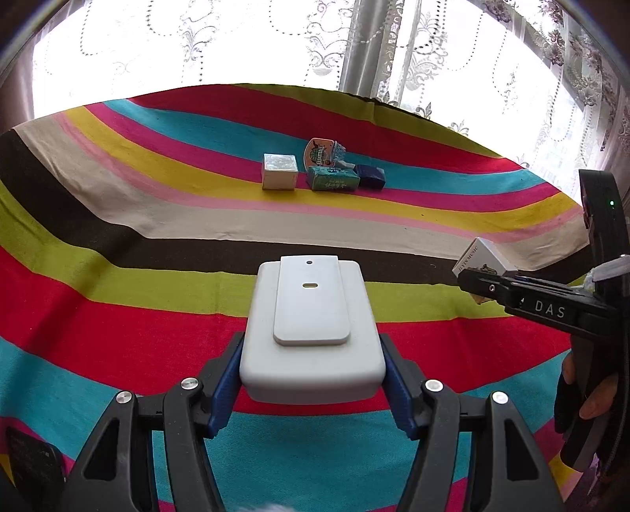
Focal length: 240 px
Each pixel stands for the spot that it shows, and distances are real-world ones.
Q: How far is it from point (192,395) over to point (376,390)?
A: About 0.072 m
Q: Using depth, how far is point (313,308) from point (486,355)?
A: About 0.169 m
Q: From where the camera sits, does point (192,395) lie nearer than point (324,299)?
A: Yes
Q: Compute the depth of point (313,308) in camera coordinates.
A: About 0.110 m
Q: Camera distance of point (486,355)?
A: About 0.161 m
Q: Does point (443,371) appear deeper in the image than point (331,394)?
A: Yes
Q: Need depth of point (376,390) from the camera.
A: About 0.091 m
